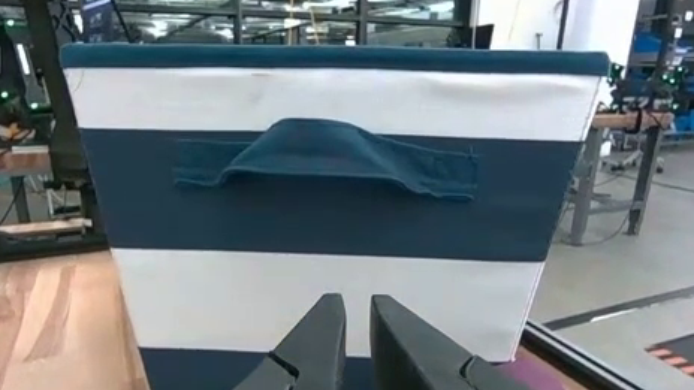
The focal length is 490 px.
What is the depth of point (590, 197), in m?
3.382
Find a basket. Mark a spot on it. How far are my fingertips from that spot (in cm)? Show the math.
Where the fingertips would meet: pixel (368, 323), depth ≈ 10.9 cm
Basket: pixel (323, 196), depth ≈ 24.6 cm
Ahead = object depth − fingertip depth = 24.6 − 10.9 = 13.7 cm
Right of the fingertips ≈ -0.9 cm
Down from the fingertips ≈ -4.1 cm
Distance = √(ahead² + right² + down²) = √(13.7² + (-0.9)² + (-4.1)²) = 14.3 cm
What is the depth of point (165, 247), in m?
0.262
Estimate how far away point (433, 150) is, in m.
0.238
